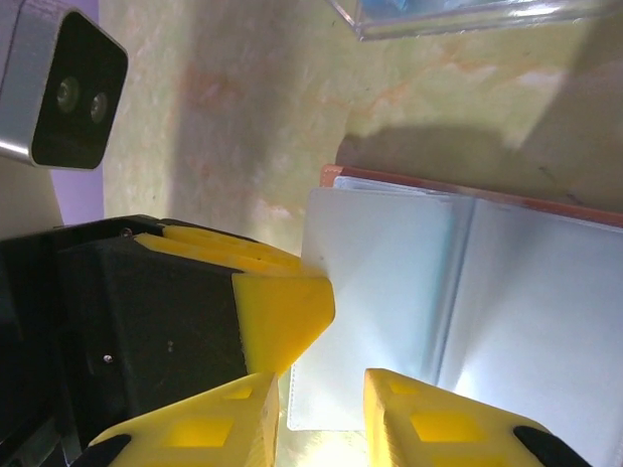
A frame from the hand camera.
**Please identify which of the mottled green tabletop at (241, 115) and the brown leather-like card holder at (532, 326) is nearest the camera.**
the brown leather-like card holder

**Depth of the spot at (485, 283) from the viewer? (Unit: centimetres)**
approx. 13.8 cm

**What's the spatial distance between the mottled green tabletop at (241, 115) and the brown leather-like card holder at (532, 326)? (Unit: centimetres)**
approx. 21.7 cm

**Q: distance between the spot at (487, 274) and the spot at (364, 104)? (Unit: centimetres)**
approx. 9.9 cm

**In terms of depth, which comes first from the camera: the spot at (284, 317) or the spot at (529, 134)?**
the spot at (284, 317)

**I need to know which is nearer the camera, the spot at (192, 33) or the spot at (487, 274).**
the spot at (487, 274)

